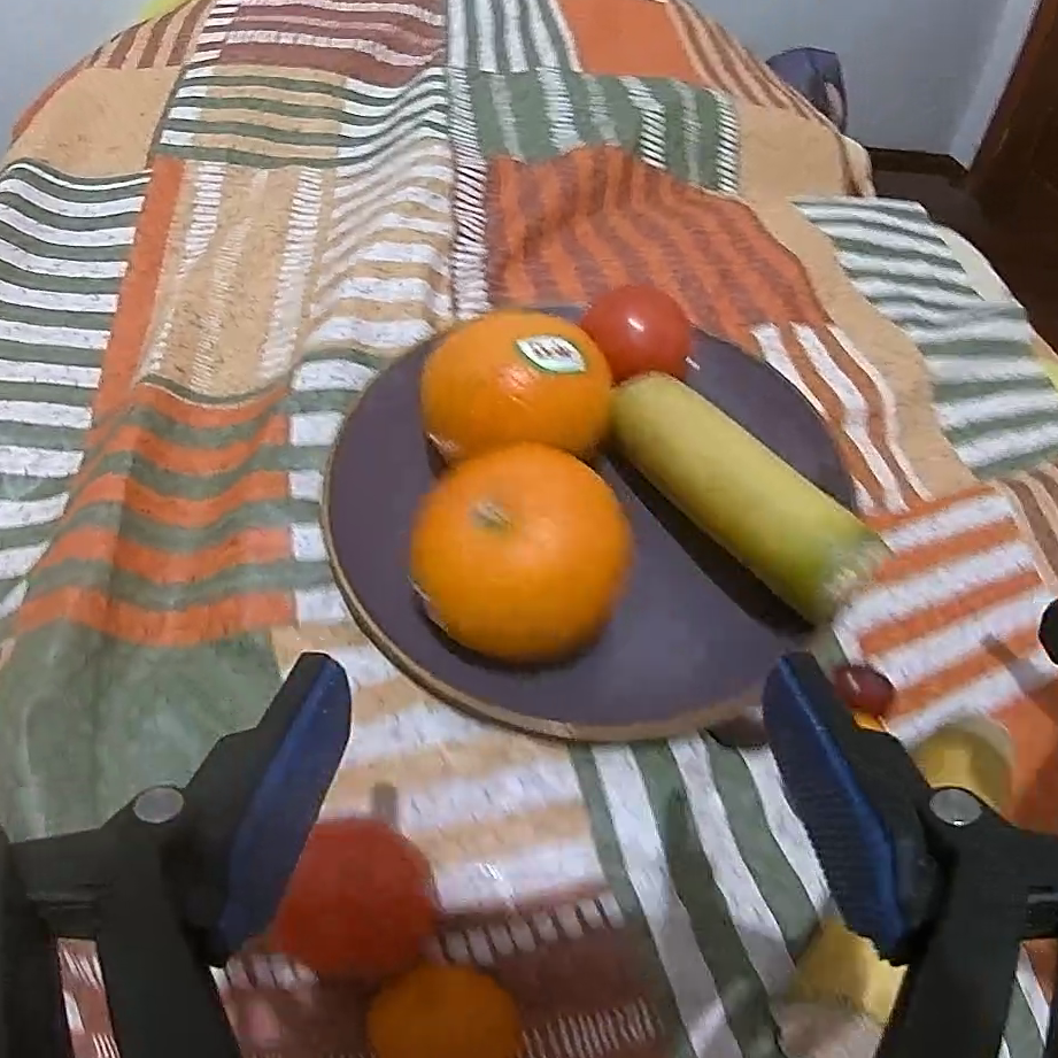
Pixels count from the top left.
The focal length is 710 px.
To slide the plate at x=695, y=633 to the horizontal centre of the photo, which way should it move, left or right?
left
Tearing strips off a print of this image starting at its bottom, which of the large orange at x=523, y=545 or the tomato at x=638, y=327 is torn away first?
the large orange
